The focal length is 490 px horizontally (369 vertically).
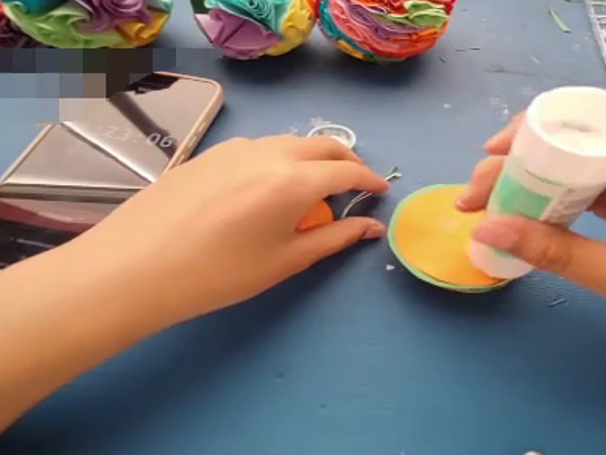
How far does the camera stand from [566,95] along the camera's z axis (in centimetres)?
11.1

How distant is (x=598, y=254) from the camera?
0.132 meters

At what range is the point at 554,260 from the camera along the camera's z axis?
0.447ft

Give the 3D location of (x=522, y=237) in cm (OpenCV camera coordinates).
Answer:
(6.5, 0.4, 13.9)

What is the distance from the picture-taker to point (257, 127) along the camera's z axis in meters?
0.286

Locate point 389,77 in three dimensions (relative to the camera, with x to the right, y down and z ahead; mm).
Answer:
(54, -125, 293)

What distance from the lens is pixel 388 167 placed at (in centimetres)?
25.8

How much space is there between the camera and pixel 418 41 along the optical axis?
0.262 meters

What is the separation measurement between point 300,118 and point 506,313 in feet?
0.586

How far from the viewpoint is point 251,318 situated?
231 mm

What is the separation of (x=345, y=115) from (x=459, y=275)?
0.144 m

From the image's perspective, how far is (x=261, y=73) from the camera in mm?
310

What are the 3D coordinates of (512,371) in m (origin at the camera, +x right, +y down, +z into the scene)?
(0.090, 0.081, 0.211)

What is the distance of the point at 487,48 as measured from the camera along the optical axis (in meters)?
0.293
